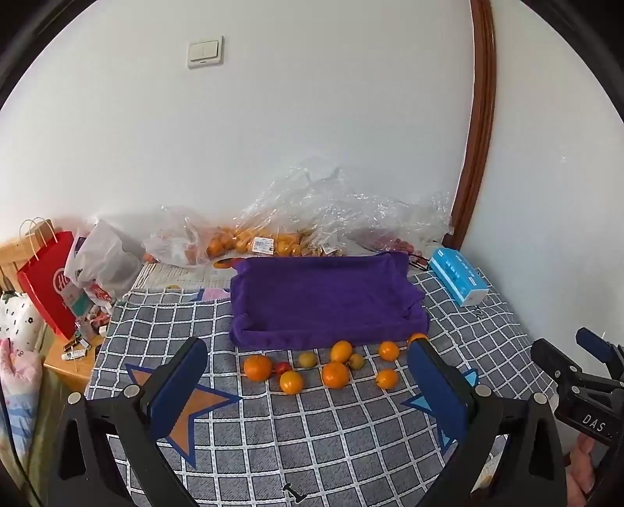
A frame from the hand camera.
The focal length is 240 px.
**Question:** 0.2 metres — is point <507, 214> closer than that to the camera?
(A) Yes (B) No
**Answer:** (B)

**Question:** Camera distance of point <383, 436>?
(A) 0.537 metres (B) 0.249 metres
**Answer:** (B)

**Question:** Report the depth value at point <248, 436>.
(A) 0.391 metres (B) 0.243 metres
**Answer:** (B)

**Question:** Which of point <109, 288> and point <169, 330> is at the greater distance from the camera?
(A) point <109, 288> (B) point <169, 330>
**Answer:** (A)

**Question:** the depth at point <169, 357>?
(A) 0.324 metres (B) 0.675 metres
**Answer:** (A)

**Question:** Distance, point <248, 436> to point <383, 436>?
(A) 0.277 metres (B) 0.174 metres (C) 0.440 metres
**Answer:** (B)

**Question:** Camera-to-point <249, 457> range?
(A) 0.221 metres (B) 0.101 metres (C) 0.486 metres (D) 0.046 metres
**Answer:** (A)

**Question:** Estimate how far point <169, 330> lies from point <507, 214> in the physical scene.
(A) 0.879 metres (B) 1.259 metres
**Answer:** (A)

